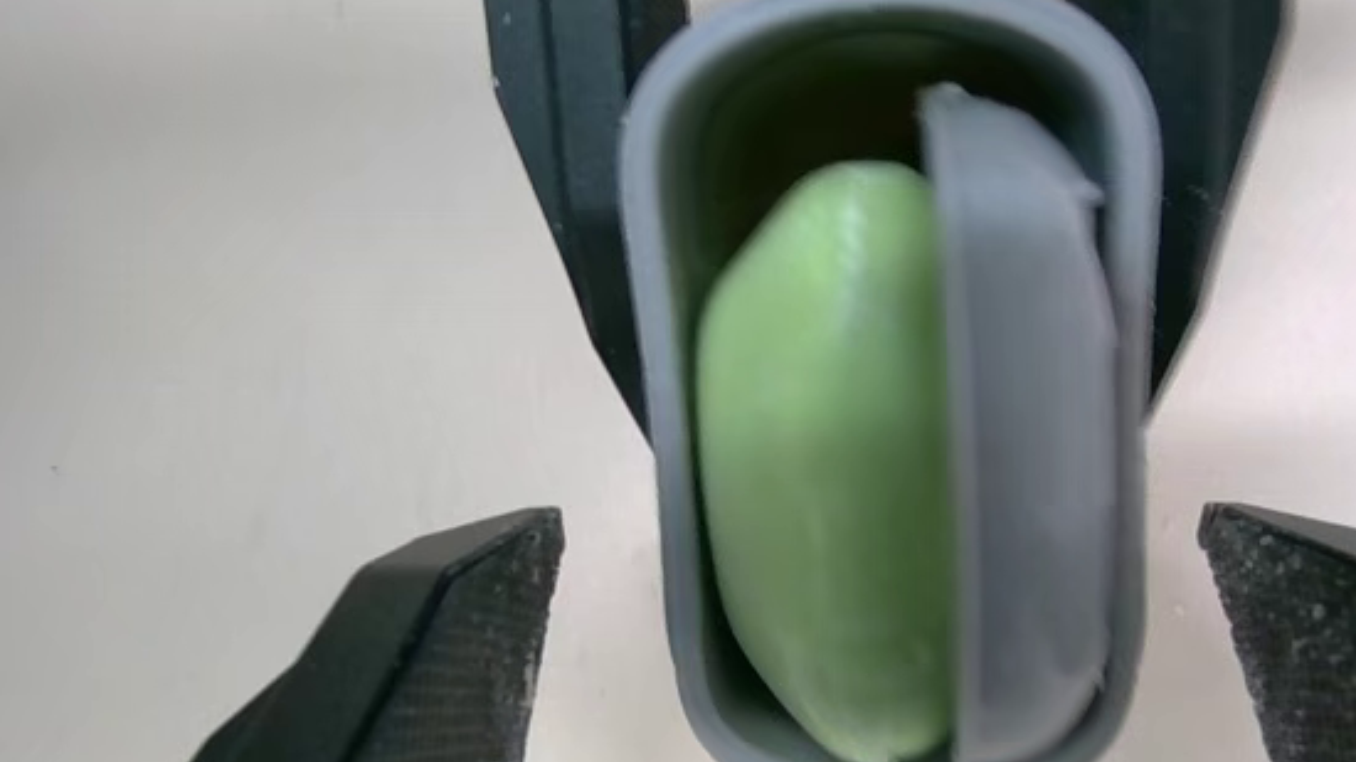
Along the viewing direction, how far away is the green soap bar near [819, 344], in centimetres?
6.3 cm.
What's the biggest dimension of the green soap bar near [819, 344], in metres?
0.044 m.
